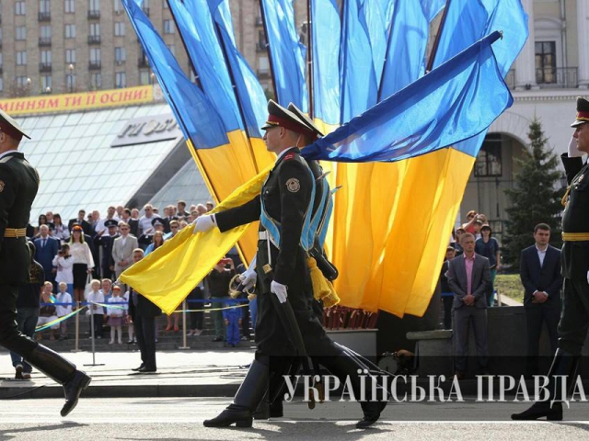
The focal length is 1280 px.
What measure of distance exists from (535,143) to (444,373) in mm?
34295

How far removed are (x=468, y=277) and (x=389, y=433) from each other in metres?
7.74

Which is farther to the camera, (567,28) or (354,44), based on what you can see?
(567,28)

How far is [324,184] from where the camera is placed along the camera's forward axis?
8.95m

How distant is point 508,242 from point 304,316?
34986 mm

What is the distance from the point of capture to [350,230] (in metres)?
14.3

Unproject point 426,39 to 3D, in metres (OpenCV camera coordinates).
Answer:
(1.57, -2.15, 15.25)

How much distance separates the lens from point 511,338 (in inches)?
578

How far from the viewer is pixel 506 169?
61.7 metres

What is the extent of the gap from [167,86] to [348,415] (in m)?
7.40

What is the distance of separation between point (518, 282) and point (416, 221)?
18.6 meters

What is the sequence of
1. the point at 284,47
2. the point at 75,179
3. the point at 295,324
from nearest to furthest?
the point at 295,324
the point at 284,47
the point at 75,179

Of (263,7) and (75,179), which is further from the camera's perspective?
(75,179)

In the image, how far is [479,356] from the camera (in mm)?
14321

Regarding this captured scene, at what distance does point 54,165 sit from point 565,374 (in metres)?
47.0

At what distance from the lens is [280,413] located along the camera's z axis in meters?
9.10

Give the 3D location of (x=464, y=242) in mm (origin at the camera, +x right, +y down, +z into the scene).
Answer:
(2106, 268, 15915)

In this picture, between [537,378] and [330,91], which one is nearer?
[537,378]

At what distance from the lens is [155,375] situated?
1554 cm

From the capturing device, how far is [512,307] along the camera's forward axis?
14.9 m

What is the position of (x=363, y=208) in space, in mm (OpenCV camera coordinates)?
(772, -138, 14261)

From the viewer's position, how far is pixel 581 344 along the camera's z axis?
8.67 metres

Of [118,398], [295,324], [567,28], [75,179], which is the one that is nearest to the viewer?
[295,324]
